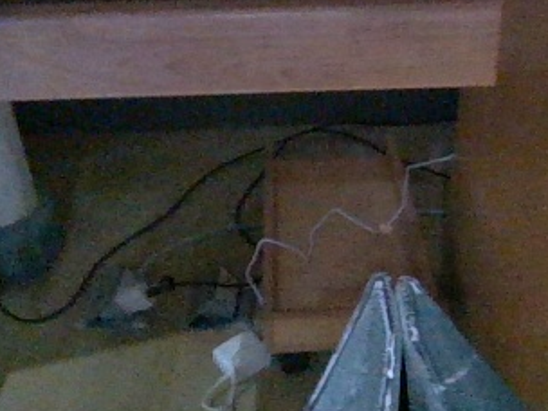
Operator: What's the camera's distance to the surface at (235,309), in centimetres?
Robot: 112.2
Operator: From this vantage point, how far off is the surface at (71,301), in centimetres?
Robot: 115.8
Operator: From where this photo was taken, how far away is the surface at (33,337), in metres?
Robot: 1.108
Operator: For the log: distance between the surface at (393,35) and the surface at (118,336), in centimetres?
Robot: 84.7
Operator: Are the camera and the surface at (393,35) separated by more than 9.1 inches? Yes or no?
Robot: yes
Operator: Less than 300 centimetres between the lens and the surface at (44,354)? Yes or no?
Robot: yes
